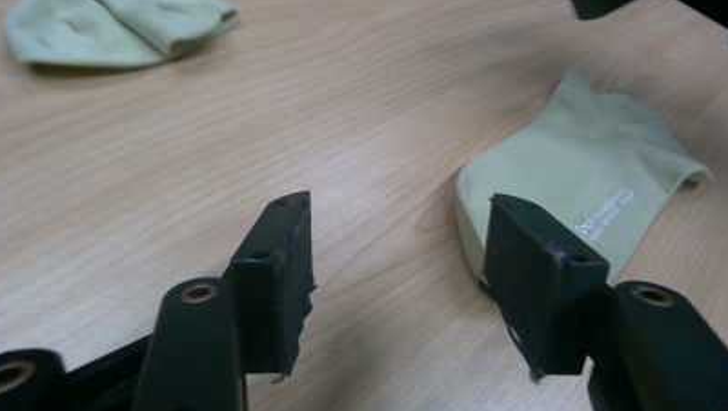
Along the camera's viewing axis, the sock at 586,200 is 18.6 centimetres out.
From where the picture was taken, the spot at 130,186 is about 14.5 centimetres away.
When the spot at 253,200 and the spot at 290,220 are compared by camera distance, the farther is the spot at 253,200.
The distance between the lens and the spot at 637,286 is 6.9 centimetres.
